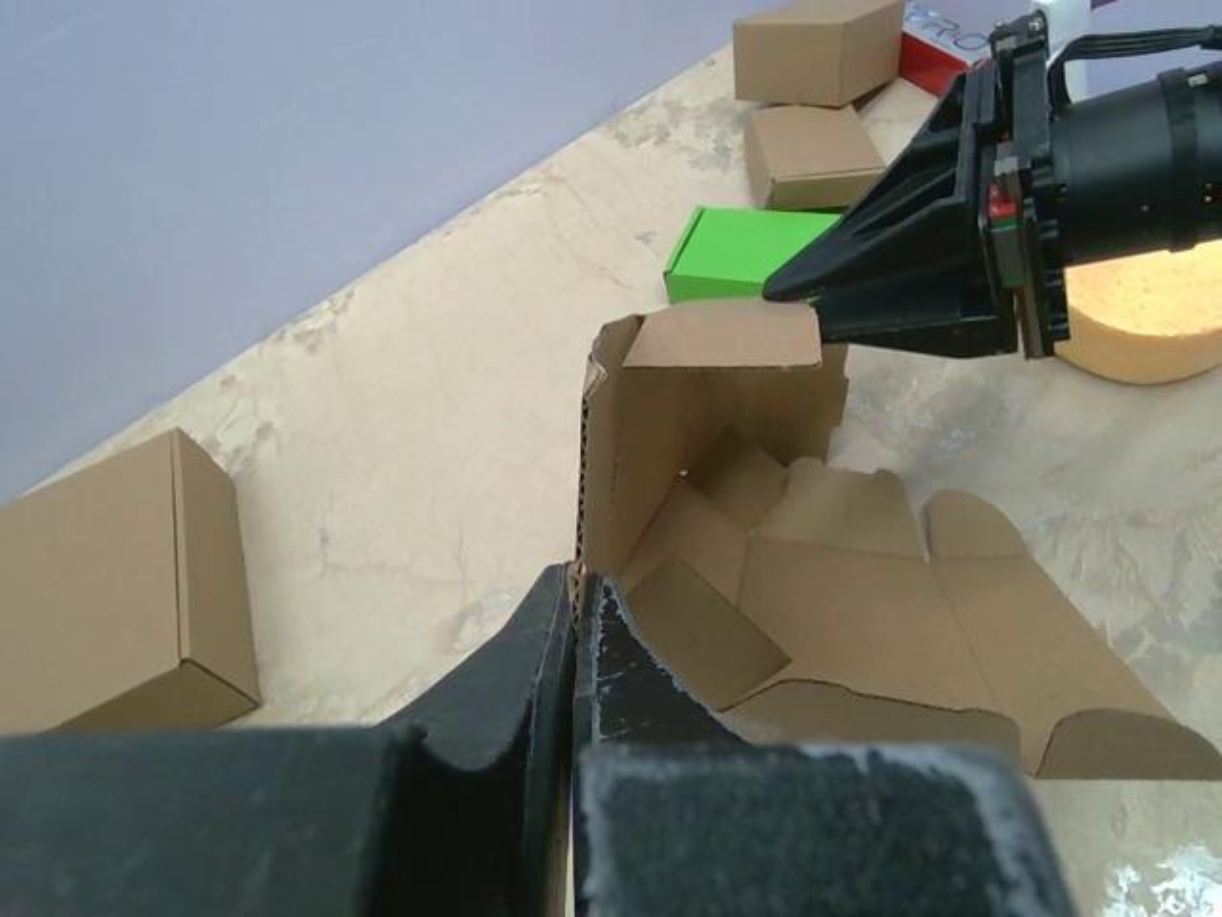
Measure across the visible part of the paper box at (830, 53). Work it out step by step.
True size ~ 14.5 cm
Endpoints: (734, 53), (898, 53)
Size in the image = 898 - 734 = 164 px
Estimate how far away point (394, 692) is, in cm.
39.1
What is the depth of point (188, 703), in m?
0.374
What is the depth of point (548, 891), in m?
0.077
